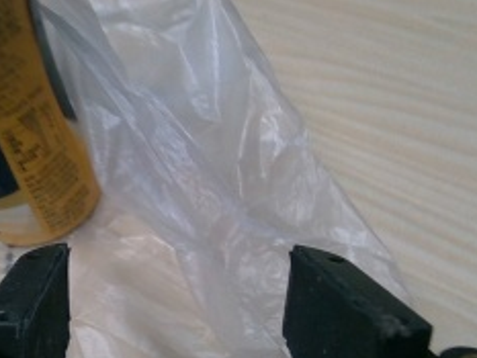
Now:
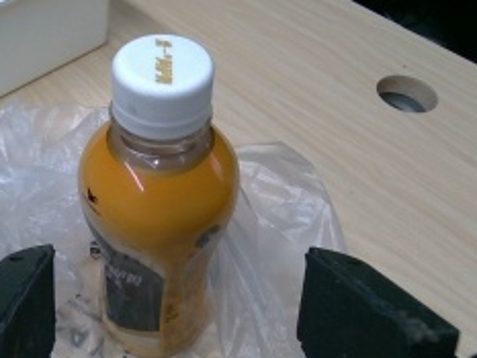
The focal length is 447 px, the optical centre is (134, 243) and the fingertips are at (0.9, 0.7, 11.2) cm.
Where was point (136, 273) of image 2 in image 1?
out of view
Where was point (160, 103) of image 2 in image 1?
out of view
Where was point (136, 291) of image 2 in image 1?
out of view
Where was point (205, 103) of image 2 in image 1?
out of view
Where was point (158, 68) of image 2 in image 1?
out of view
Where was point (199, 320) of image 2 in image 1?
[85, 174]
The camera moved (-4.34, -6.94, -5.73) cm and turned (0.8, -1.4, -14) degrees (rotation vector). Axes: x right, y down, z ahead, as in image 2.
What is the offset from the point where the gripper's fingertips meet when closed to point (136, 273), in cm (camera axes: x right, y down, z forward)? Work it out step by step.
Match in image 1: out of view, so can't triangulate
Depth by eye ≈ 17.6 cm
Right of the camera = (x - centre x) * depth / focal length = (136 - 134) * 17.6 / 447 = 0.1 cm
Down from the camera = (y - centre y) * depth / focal length = (273 - 243) * 17.6 / 447 = 1.2 cm
From the fingertips = (right, down, depth) - fingertips = (0.1, 1.2, 17.6) - (0.9, 0.7, 11.2) = (-0.8, 0.5, 6.4) cm
Would the fingertips close on that exact spot? no
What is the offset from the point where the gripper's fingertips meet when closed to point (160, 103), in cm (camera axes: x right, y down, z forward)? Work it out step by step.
Match in image 1: out of view, so can't triangulate
Depth by eye ≈ 12.3 cm
Right of the camera = (x - centre x) * depth / focal length = (160 - 134) * 12.3 / 447 = 0.7 cm
Down from the camera = (y - centre y) * depth / focal length = (103 - 243) * 12.3 / 447 = -3.9 cm
From the fingertips = (right, down, depth) - fingertips = (0.7, -3.9, 12.3) - (0.9, 0.7, 11.2) = (-0.2, -4.6, 1.1) cm
Would the fingertips close on that exact spot? no
